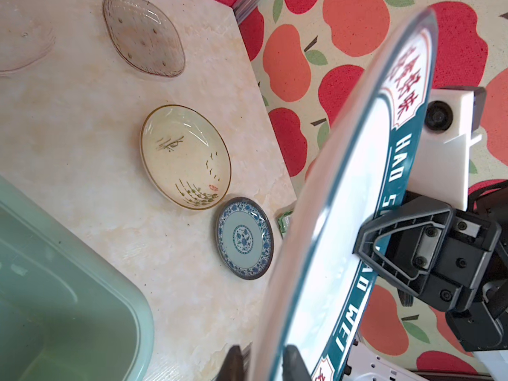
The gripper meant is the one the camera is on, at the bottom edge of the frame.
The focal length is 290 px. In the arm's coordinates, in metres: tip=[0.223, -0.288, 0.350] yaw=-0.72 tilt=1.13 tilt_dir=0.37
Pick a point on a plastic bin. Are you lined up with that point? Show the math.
Plastic bin: at (6, 342)
Where the gripper would land if it went straight down: (38, 353)
Error right in the image ≈ -0.030 m
Error up in the image ≈ 0.010 m
Image right, in the arm's axes = (cos(yaw), sin(yaw)) = (cos(-0.72), sin(-0.72)) = (0.752, -0.659)
Image up, in the arm's axes = (-sin(yaw), cos(yaw)) = (0.659, 0.752)
Move = error right * image right + error up * image up = -0.030 * (0.752, -0.659) + 0.010 * (0.659, 0.752) = (-0.016, 0.027) m
New position = tip + move = (0.223, -0.288) + (-0.016, 0.027) = (0.207, -0.261) m
Distance to move = sqrt((-0.016)^2 + 0.027^2) = 0.031 m
Lined up (within 0.02 m)? 0.031 >= 0.02, so no
